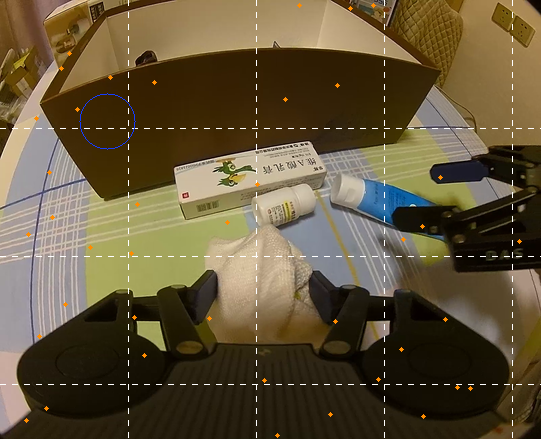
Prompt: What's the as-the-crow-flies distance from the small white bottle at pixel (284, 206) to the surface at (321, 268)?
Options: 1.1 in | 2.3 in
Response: 2.3 in

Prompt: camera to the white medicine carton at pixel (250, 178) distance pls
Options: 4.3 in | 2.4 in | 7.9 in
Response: 7.9 in

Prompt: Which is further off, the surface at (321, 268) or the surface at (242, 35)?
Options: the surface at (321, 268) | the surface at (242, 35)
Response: the surface at (242, 35)

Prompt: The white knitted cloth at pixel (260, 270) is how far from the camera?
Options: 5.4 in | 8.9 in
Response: 5.4 in

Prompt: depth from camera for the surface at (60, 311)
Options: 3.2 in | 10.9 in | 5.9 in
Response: 5.9 in

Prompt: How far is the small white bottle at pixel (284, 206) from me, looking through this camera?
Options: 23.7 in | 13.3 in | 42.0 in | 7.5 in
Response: 7.5 in

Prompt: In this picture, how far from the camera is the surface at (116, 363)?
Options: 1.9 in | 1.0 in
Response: 1.9 in

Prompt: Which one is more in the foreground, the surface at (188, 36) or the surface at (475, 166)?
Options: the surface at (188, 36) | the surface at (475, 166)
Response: the surface at (475, 166)

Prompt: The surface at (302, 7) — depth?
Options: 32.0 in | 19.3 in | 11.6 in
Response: 11.6 in

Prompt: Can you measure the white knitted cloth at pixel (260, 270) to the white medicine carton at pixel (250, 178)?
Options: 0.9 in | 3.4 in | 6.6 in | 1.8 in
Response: 3.4 in

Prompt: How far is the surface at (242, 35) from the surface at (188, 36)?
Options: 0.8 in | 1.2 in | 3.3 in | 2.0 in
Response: 3.3 in

